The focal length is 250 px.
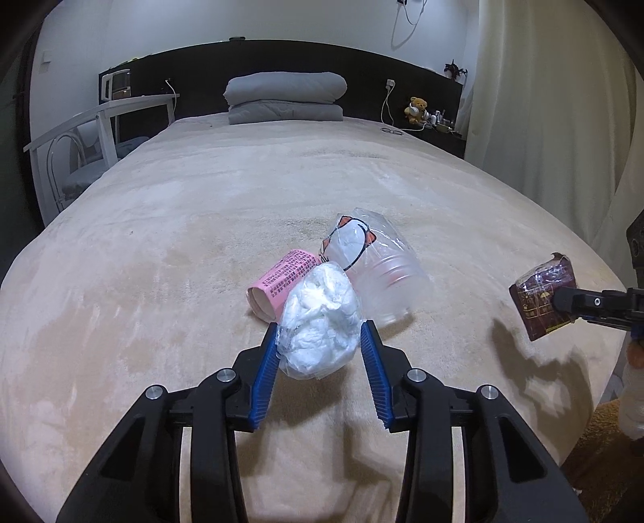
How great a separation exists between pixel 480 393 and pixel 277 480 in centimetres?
11.9

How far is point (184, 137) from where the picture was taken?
756 millimetres

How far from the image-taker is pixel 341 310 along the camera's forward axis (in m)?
0.117

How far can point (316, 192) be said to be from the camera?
1.153ft

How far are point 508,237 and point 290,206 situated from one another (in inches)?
15.24

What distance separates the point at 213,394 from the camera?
0.216 feet

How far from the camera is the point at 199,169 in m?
0.419

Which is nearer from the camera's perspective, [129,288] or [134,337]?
[134,337]

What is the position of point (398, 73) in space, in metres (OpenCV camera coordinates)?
(0.598, -1.545, 1.458)

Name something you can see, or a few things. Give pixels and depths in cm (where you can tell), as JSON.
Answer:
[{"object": "clear plastic cup", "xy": [378, 266]}, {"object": "bed", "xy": [161, 225], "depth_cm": 24.6}, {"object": "pink paper roll", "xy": [282, 282], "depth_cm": 17.9}]

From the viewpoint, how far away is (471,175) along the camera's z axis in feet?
2.342

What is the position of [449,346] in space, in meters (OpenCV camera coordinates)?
(0.102, 0.064, 0.177)

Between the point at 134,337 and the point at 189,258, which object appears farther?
the point at 189,258

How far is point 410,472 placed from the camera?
44 millimetres

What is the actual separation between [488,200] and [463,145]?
1.677 meters

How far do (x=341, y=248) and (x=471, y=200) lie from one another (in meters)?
0.452

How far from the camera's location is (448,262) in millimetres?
252

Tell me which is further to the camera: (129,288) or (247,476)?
(129,288)
